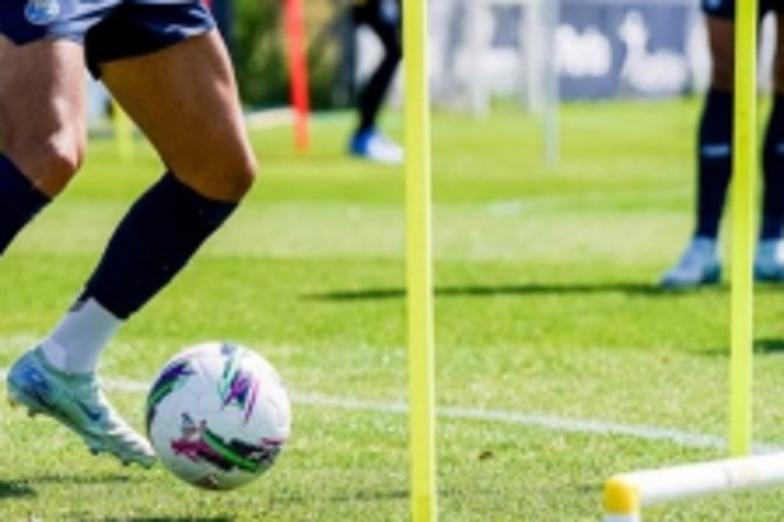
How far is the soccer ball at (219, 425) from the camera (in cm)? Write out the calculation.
Opposite edges: (218, 341), (218, 491)
True size ≈ 28.5 cm
Apparent size = 491 - 341 = 150 px
Focal length ≈ 6430 px
Distance from the camera = focal length × true size / apparent size = 6430 × 28.5 / 150 = 1221.7 cm
